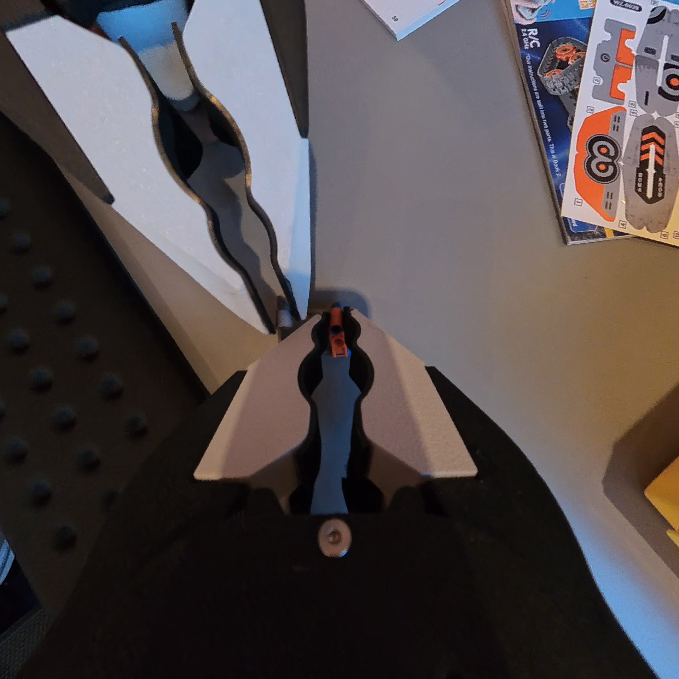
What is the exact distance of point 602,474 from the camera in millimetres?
150

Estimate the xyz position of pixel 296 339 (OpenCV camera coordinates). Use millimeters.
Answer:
(-17, 0, 112)

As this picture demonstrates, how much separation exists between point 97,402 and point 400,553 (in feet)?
0.480

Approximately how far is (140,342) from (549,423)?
0.215 metres

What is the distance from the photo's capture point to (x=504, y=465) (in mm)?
66

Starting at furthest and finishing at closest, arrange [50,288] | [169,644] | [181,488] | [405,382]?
[50,288]
[405,382]
[181,488]
[169,644]

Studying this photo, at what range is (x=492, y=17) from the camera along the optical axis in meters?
0.190

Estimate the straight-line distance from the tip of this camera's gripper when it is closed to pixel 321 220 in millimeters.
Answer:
60

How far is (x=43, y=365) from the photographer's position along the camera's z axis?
0.132m

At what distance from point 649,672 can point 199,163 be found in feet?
0.758

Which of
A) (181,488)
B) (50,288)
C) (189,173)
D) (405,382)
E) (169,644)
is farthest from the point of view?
(189,173)

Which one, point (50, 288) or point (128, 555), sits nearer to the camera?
point (128, 555)

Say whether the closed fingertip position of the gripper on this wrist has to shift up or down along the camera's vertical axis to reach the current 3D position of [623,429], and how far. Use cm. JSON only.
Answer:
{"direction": "down", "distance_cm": 6.2}

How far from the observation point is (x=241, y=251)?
164 mm

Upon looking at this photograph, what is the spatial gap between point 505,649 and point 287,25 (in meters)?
0.147

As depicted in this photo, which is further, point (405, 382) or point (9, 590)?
point (9, 590)

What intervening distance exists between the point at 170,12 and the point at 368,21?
0.522 feet

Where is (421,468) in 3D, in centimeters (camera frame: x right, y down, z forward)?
(1.9, 3.0, 6.5)

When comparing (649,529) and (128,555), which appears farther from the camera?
(649,529)

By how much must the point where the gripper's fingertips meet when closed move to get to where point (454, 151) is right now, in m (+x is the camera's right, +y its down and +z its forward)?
(0.073, -0.103, 0.023)

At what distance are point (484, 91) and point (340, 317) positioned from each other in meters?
0.179

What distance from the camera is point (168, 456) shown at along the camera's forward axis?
6.8 centimetres

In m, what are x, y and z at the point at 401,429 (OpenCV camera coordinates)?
(0.016, 0.024, 0.075)

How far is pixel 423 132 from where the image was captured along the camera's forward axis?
0.581ft

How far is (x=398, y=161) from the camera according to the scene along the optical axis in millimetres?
174

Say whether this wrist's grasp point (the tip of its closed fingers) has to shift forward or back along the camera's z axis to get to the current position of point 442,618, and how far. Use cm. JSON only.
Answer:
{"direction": "back", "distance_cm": 11.2}

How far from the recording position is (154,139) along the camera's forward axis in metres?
0.084
